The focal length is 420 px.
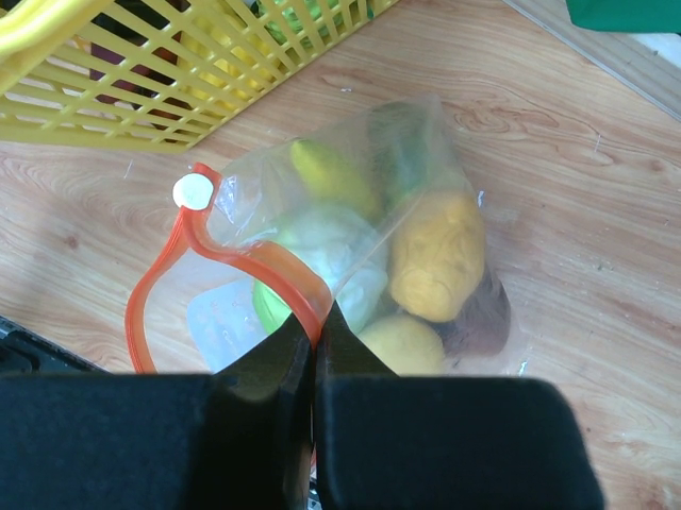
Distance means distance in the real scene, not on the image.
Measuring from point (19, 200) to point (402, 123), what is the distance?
0.425 metres

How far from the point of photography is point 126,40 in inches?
8.38

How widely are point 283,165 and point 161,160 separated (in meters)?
0.134

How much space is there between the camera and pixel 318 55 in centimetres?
36.2

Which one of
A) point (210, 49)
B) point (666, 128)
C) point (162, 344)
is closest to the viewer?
point (210, 49)

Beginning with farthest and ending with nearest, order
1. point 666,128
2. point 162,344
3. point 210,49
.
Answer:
1. point 162,344
2. point 666,128
3. point 210,49

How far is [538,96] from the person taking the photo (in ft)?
1.110

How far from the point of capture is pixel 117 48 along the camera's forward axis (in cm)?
21.3

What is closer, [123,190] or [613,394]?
[613,394]

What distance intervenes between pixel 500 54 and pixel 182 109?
0.263 meters

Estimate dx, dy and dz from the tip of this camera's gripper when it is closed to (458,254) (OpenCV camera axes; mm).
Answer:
(91, -18, 142)

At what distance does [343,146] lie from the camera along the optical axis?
0.367 metres

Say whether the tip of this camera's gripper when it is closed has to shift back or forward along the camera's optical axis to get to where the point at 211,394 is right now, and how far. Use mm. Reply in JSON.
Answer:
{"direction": "back", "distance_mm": 114}

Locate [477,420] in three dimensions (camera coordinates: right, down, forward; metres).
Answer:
(0.011, 0.013, 0.031)

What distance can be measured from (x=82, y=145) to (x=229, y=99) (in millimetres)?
116

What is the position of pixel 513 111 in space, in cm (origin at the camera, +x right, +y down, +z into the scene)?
(14.7, -11.8, 34.3)

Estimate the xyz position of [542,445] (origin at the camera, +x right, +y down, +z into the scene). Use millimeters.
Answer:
(15, 14, 30)

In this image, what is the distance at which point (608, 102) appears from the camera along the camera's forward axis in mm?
328

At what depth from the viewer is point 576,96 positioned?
33.2cm

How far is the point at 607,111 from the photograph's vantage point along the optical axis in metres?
0.328

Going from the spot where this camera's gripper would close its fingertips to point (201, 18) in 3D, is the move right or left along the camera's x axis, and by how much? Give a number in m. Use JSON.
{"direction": "left", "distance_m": 0.074}

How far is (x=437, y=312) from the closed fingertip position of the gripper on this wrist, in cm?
16.4

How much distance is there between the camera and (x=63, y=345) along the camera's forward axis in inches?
17.78

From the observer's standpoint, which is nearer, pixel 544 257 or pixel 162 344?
pixel 544 257

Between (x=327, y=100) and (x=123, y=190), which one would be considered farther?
(x=123, y=190)

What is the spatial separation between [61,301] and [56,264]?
1.62 inches

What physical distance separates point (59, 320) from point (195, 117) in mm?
289
